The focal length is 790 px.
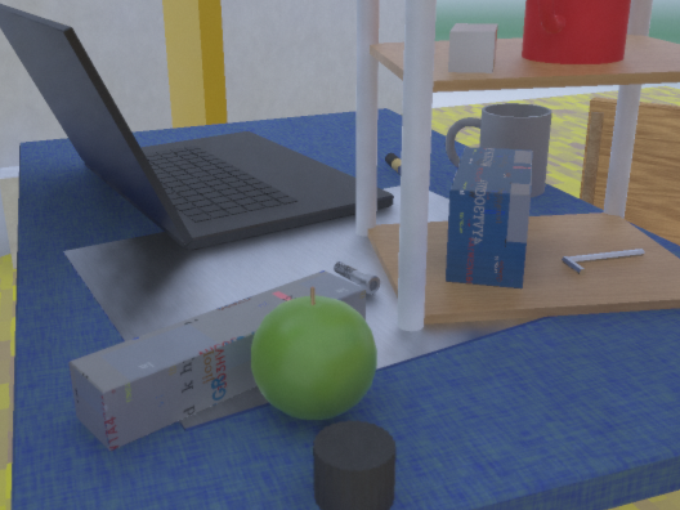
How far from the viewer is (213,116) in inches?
89.56

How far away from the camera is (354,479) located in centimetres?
37.4

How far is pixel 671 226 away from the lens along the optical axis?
70.14 inches

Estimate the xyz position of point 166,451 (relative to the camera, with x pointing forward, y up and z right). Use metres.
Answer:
(0.433, -0.108, -0.096)

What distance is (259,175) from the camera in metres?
0.867

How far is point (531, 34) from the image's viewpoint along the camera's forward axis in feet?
1.858

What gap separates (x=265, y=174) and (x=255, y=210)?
0.398ft

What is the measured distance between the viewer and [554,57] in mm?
556

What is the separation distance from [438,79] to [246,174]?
0.399 metres

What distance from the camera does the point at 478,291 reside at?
1.971ft

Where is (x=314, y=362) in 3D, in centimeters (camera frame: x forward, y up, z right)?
(42.1, -5.7, -1.4)

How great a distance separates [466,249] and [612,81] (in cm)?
15.9

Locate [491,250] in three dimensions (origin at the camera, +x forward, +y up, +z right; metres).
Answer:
(0.598, 0.004, 0.113)

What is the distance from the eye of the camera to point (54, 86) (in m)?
0.776

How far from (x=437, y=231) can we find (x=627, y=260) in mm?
162

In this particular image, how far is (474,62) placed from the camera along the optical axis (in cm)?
52.4
